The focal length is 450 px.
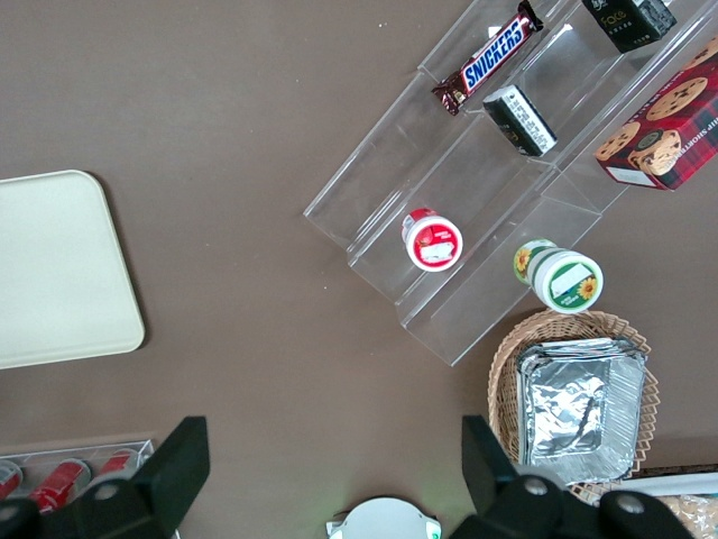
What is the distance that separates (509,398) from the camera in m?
0.62

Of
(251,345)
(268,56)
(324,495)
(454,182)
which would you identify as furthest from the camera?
(324,495)

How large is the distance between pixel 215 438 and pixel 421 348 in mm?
347

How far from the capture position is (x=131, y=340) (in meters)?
0.62

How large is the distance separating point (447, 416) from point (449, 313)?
0.674 ft

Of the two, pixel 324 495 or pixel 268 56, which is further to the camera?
pixel 324 495

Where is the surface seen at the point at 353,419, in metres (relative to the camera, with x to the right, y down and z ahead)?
(-0.018, 0.231, 0.670)

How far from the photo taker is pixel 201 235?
586 mm

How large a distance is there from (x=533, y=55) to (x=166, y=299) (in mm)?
540

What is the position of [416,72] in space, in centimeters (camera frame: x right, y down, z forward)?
(6.1, -23.2, 53.5)

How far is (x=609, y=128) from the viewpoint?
1.792 feet

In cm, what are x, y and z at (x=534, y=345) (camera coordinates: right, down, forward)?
(22.7, 10.7, 60.1)

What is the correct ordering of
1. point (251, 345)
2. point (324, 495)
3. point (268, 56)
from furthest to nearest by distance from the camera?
point (324, 495), point (251, 345), point (268, 56)

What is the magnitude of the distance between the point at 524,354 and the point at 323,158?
1.198 feet

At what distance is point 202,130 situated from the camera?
54.9 cm

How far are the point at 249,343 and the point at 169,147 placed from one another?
0.28 meters

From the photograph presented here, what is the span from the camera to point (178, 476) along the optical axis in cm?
11.9

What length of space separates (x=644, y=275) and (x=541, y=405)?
0.764 ft

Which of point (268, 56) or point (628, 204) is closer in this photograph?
point (268, 56)

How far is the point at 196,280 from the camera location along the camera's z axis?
60.3 cm

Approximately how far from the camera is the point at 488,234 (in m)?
0.57

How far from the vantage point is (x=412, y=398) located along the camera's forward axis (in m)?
0.66
